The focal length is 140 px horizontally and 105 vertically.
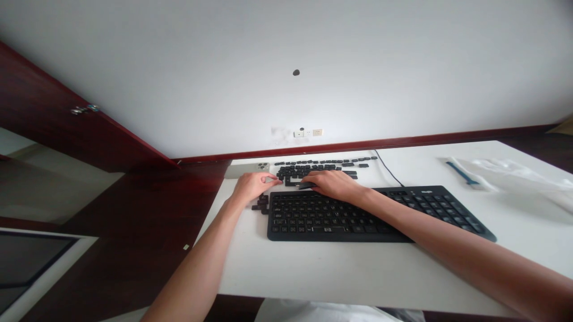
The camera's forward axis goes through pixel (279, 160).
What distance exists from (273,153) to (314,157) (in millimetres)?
1149

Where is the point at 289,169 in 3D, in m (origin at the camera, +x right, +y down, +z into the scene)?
(0.035, 0.041, 0.470)

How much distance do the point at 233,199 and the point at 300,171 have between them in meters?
0.231

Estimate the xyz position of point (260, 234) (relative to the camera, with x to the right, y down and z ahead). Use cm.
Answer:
(-4.4, 22.8, 32.1)

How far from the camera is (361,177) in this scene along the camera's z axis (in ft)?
1.313

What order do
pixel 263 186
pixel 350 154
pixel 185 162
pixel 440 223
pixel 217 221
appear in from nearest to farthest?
pixel 440 223 → pixel 217 221 → pixel 263 186 → pixel 350 154 → pixel 185 162

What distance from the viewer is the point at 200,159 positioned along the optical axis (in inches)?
74.14

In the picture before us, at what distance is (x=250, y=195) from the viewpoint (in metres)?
0.350

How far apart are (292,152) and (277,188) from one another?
1.180m

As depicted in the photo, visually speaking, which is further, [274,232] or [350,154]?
[350,154]

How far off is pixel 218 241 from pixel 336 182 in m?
0.298

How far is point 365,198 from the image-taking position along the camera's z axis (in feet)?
0.904

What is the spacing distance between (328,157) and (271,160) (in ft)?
0.676

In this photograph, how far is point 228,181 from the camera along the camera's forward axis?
0.487m

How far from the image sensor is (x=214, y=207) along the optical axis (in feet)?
1.350

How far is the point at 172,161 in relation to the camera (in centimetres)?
177.4

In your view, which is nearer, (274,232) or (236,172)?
(274,232)

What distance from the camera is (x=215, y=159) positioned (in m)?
1.877

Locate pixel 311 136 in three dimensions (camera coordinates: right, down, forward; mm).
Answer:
(316, -302, 1351)

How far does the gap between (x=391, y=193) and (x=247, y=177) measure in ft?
1.205

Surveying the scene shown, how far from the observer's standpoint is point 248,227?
34.0 centimetres

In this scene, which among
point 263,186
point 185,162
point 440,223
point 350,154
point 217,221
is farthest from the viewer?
point 185,162

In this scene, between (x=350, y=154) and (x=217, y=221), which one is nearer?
(x=217, y=221)
